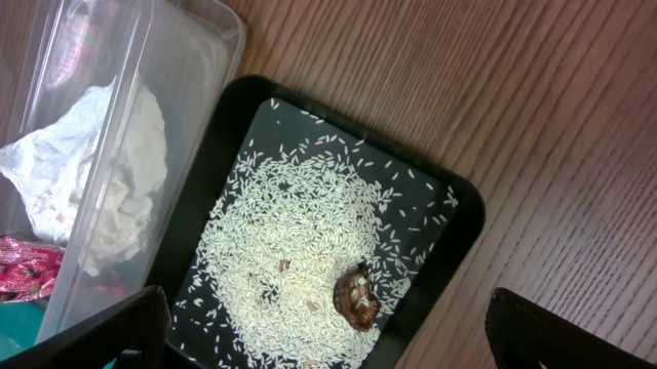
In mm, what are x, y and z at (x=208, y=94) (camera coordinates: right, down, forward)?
(-93, -71, 265)

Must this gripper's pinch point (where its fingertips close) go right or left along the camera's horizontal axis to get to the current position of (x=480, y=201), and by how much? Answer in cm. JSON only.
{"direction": "right", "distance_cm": 9.6}

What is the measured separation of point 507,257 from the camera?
232 millimetres

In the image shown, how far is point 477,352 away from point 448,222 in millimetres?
100

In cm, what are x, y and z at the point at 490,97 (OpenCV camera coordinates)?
(11.1, -5.7, 22.3)

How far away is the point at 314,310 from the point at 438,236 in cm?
11.4

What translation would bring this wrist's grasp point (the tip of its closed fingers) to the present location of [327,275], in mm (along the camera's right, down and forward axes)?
(2, 38, 167)

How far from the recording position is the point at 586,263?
0.727ft

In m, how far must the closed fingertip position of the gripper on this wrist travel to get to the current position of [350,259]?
0.165

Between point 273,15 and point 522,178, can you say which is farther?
point 273,15

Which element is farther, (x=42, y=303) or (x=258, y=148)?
(x=42, y=303)

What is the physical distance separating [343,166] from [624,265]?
198mm

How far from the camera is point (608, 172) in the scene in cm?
21.3

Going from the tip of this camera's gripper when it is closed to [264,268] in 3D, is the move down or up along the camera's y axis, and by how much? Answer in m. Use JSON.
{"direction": "down", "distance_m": 0.035}

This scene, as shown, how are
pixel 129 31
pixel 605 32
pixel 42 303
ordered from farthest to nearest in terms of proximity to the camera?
pixel 42 303
pixel 129 31
pixel 605 32

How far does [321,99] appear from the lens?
24.9cm

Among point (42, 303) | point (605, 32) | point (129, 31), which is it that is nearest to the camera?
point (605, 32)

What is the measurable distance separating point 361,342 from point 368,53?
0.221 meters

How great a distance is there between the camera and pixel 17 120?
313mm

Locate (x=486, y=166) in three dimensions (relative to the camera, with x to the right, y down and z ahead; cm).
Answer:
(11.0, -1.1, 22.8)

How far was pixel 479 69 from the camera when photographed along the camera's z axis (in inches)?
8.74

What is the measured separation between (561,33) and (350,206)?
0.584ft

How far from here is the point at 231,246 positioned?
0.918ft

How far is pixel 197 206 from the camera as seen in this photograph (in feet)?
0.889

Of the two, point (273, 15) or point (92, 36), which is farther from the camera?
point (92, 36)

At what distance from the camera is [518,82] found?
0.714 ft

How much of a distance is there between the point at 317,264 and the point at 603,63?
23.5cm
